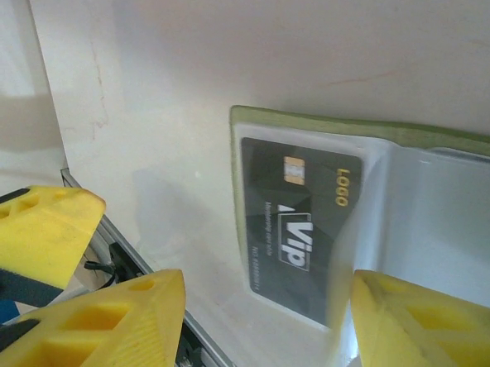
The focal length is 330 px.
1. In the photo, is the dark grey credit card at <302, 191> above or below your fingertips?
above
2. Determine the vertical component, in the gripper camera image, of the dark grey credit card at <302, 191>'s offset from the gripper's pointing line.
up by 0.5 cm
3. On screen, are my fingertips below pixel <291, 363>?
no
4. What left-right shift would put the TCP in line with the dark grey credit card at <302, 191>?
right by 1.4 cm
